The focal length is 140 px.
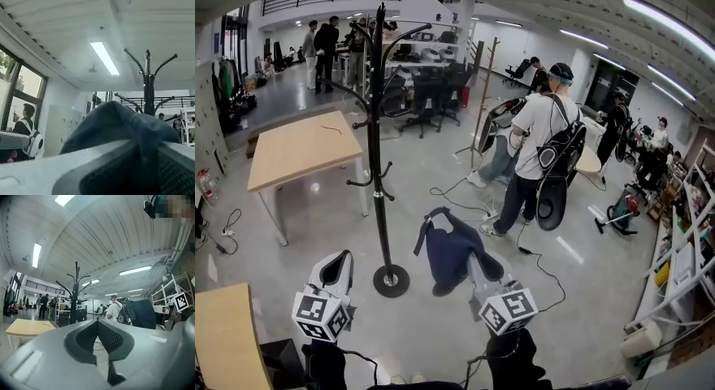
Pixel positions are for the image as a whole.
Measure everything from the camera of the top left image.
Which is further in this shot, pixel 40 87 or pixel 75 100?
pixel 75 100

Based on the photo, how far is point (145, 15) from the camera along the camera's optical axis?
158.3 cm

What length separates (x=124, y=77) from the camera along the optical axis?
339.8cm

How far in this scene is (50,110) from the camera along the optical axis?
133.82 inches

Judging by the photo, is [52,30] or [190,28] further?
[52,30]

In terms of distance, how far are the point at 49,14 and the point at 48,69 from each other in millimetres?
1609

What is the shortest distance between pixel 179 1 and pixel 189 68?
197.4 centimetres

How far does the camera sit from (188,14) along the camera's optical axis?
52.90 inches

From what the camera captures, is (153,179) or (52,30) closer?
(153,179)

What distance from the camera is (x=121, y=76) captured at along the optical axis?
3.470 meters

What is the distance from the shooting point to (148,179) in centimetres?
10.5

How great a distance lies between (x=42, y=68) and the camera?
331.9cm

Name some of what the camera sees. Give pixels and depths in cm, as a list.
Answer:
- navy cloth (116,123): 12.4 cm
- coat stand (147,77): 64.8 cm

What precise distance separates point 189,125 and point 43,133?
3416 mm

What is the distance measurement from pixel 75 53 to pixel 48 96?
133.7 cm

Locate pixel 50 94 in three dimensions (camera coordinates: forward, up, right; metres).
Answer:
(3.580, 0.049, -1.153)

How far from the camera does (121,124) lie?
122mm

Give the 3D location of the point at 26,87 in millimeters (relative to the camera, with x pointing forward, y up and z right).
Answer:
(3171, 179, -1602)
